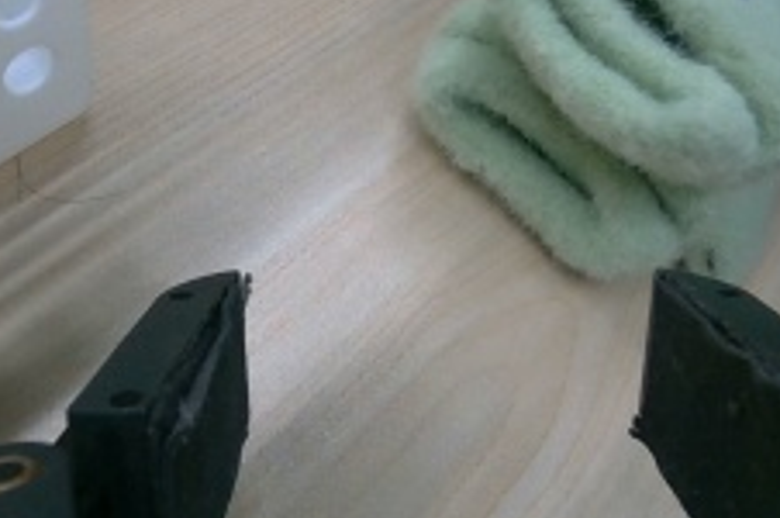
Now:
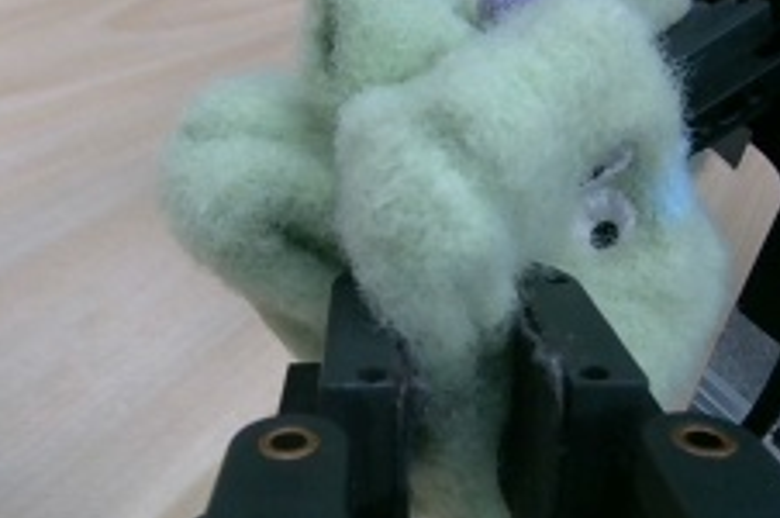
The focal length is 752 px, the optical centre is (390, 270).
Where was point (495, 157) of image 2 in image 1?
moved
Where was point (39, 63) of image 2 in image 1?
out of view
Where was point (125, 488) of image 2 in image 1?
[364, 126]
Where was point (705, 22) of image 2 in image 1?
moved
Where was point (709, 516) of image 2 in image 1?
on the gripper
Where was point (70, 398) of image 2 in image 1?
[296, 38]
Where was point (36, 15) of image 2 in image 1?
out of view
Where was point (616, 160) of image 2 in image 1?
moved
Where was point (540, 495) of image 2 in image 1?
on the gripper
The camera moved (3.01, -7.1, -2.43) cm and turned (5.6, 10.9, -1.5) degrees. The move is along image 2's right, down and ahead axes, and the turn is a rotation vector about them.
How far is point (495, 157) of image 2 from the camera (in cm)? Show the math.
Match in image 1: it moved, so can't triangulate
Depth by eye ≈ 9.0 cm
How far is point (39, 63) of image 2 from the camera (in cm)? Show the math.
Match in image 1: out of view, so can't triangulate
Depth by eye ≈ 25.1 cm
